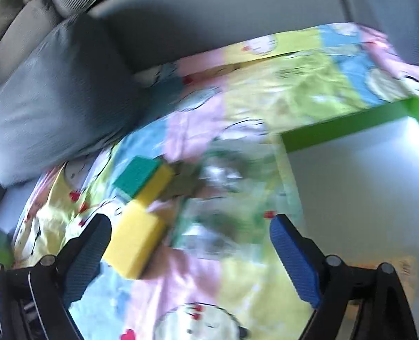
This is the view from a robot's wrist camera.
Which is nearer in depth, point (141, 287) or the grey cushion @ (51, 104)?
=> point (141, 287)
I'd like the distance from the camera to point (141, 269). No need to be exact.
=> 24cm
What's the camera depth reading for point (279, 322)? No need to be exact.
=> 16cm
